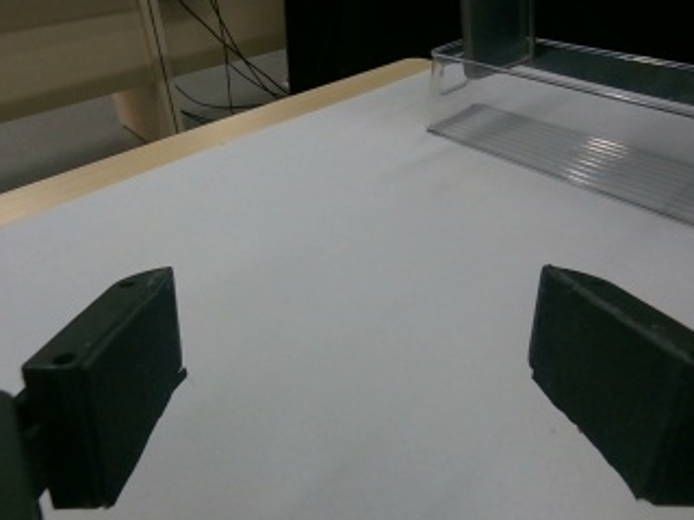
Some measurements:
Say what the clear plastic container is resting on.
The white tabletop
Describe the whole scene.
Two dark gripper jaws reach in from the left and right over a white surface with a light wooden edge. A clear plastic container with a ridged base sits toward the upper right. Beyond the table, thin dark cables hang near some beige furniture.
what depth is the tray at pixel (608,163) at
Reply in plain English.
That's 15.9 in.
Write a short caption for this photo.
Open gripper over a mostly bare table
